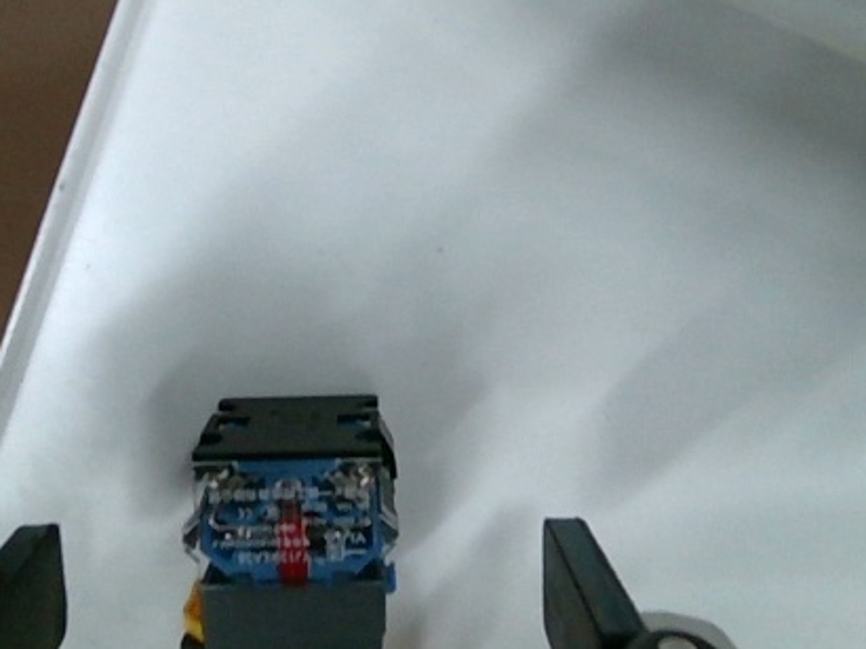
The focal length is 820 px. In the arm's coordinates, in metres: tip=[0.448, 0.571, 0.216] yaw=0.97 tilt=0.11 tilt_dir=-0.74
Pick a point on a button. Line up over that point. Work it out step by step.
Button: at (291, 540)
Spot straight below the gripper: (303, 533)
Offset right in the picture ≈ 0.001 m
Offset up in the picture ≈ 0.014 m
Picture right, in the arm's axes = (cos(yaw), sin(yaw)) = (cos(0.97), sin(0.97)) = (0.565, 0.825)
Picture up, in the arm's axes = (-sin(yaw), cos(yaw)) = (-0.825, 0.565)
Move = offset right * picture right + offset up * picture up = 0.001 * (0.565, 0.825) + 0.014 * (-0.825, 0.565) = (-0.011, 0.009) m
Goal = tip + move = (0.448, 0.571) + (-0.011, 0.009) = (0.437, 0.580) m
Distance to move = sqrt((-0.011)^2 + 0.009^2) = 0.014 m
Already lined up (within 0.02 m)? 0.014 < 0.02, so yes
